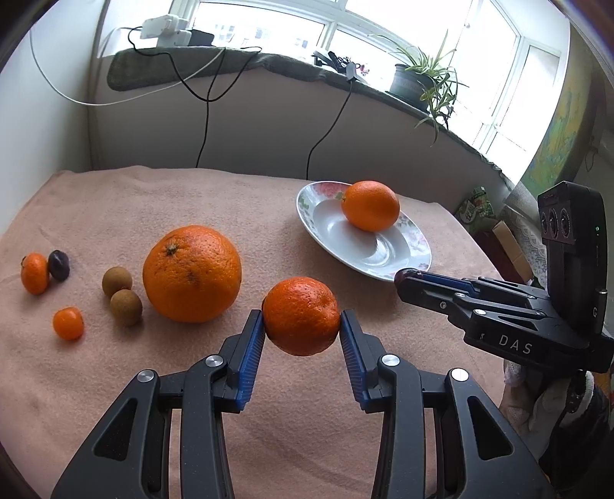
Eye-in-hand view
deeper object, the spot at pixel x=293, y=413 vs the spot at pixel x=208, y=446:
spot at pixel x=293, y=413
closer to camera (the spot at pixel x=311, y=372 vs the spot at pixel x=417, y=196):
spot at pixel x=311, y=372
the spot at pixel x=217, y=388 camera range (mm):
67
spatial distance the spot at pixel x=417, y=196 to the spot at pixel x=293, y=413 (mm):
712
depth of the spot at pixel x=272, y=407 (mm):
127
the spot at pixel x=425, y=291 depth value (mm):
144
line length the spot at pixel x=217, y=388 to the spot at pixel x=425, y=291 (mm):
138
